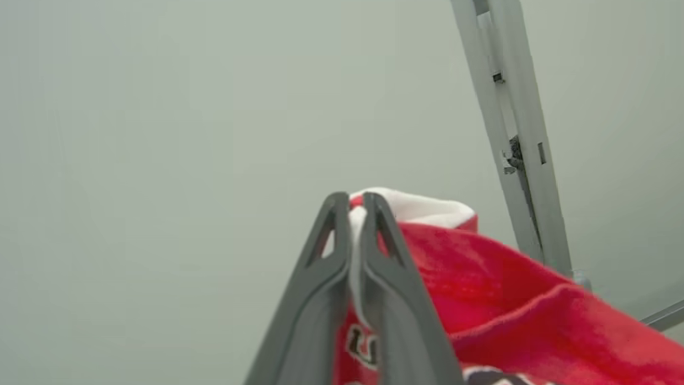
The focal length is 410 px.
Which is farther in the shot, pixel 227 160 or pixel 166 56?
pixel 227 160

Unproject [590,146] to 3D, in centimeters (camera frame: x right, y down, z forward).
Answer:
(37.0, -6.9, 60.3)

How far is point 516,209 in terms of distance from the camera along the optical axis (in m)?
0.633

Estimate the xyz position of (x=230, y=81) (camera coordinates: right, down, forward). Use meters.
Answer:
(-0.144, -0.145, 0.528)

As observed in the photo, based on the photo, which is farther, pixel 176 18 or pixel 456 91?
pixel 456 91

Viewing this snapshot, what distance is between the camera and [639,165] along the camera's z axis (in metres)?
0.621

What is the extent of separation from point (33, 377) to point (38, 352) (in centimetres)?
5.1

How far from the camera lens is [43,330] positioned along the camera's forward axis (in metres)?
0.610

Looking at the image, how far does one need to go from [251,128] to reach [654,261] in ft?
2.263

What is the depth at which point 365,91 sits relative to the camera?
0.552 m

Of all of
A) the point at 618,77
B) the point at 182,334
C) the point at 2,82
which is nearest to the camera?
the point at 2,82

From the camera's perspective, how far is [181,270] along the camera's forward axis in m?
0.604

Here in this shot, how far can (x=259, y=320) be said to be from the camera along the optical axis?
645mm

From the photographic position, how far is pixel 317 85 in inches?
21.35

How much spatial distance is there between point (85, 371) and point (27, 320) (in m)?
0.119

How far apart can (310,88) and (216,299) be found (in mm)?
345

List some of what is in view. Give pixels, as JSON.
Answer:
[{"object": "garment", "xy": [559, 365]}]

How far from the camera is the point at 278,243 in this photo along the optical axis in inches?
23.93
